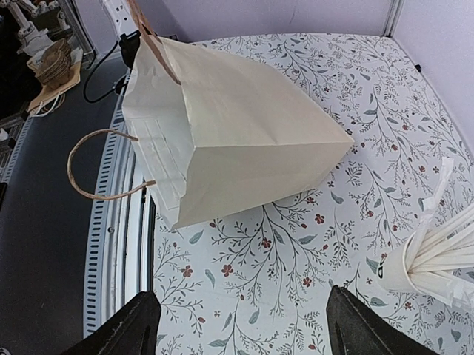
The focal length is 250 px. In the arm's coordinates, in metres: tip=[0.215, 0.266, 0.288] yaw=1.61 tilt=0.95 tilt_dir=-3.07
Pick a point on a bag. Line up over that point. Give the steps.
Bag: pixel (229, 133)
Where the gripper would land: (252, 303)
Gap right in the image ≈ -0.010 m
Gap up in the image ≈ 0.132 m
Image right, in the arm's axes = (cos(yaw), sin(yaw)) = (cos(1.61), sin(1.61)) = (-0.039, 0.999)
Image up, in the arm's axes = (-sin(yaw), cos(yaw)) = (-0.999, -0.039)
Move = gap right · image right + gap up · image up = -0.010 · (-0.039, 0.999) + 0.132 · (-0.999, -0.039) = (-0.131, -0.015) m
Target = tip + move = (0.215, 0.266) + (-0.131, -0.015) = (0.084, 0.251) m
Distance to move = √((-0.131)² + (-0.015)²) = 0.132 m
Already lined up (within 0.02 m)? 0.132 ≥ 0.02, so no
